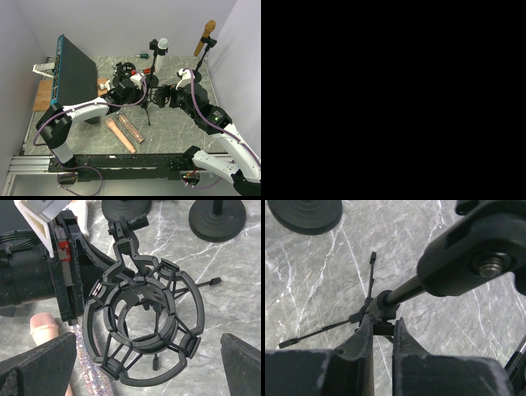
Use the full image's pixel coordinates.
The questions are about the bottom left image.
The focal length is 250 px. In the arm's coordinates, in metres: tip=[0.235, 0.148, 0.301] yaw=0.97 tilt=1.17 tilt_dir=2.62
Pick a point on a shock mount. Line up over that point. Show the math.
Shock mount: at (126, 245)
Spot straight below the gripper: (158, 345)
Gap right in the image ≈ -0.027 m
Gap up in the image ≈ 0.086 m
Image right, in the arm's axes = (cos(yaw), sin(yaw)) = (cos(0.97), sin(0.97)) = (0.565, 0.825)
Image up, in the arm's axes = (-sin(yaw), cos(yaw)) = (-0.825, 0.565)
Move = gap right × image right + gap up × image up = -0.027 × (0.565, 0.825) + 0.086 × (-0.825, 0.565) = (-0.086, 0.026) m
Goal = tip + move = (0.235, 0.148) + (-0.086, 0.026) = (0.149, 0.174) m
Length of the move = √((-0.086)² + 0.026²) = 0.090 m
Lined up to begin with (within 0.02 m)? 0.090 ≥ 0.02, so no
